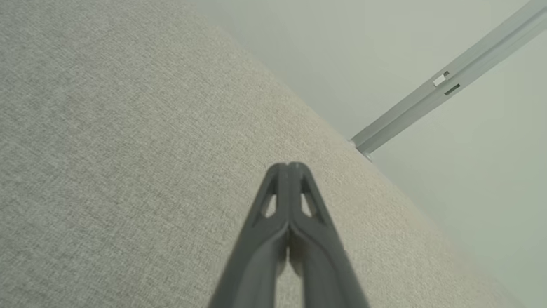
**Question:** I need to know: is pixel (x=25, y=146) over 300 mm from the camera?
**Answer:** no

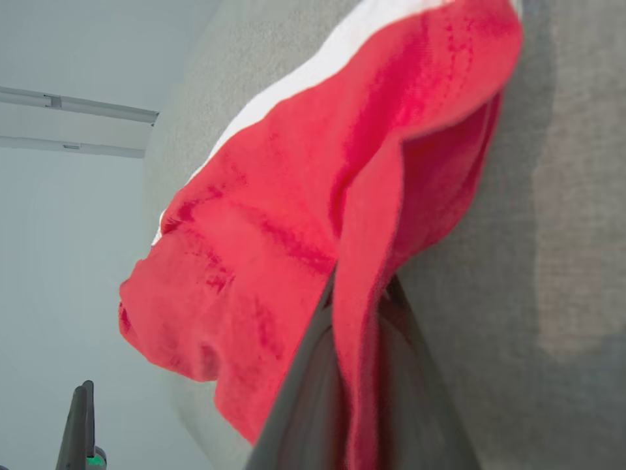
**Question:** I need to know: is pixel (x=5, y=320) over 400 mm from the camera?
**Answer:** yes

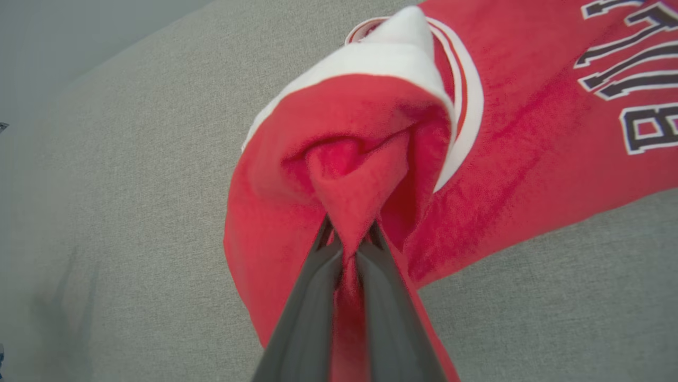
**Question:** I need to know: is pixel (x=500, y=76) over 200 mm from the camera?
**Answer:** no

